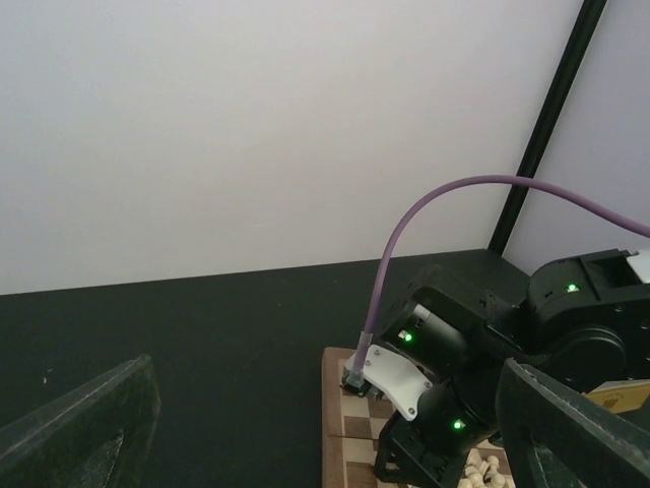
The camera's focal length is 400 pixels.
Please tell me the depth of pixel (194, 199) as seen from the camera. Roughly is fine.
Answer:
670 mm
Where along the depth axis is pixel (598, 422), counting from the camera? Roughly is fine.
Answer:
63 mm
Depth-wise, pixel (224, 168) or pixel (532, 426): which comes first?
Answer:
Pixel (532, 426)
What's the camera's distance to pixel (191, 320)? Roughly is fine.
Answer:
602 mm
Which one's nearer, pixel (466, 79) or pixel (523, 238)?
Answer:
Pixel (466, 79)
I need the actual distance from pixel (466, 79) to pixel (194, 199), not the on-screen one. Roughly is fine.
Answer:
559 mm
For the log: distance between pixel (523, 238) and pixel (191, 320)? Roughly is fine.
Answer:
795 mm
